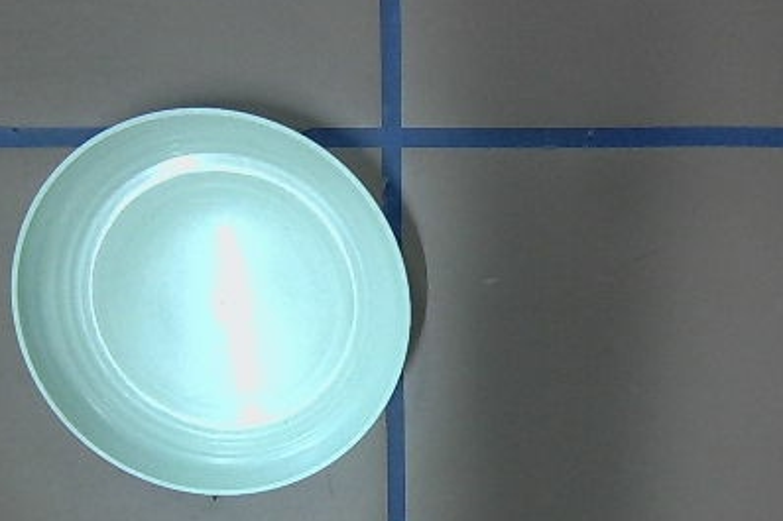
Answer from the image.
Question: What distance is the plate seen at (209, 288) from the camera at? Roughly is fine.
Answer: 0.48 meters

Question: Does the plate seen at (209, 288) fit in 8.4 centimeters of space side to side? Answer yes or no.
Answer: no

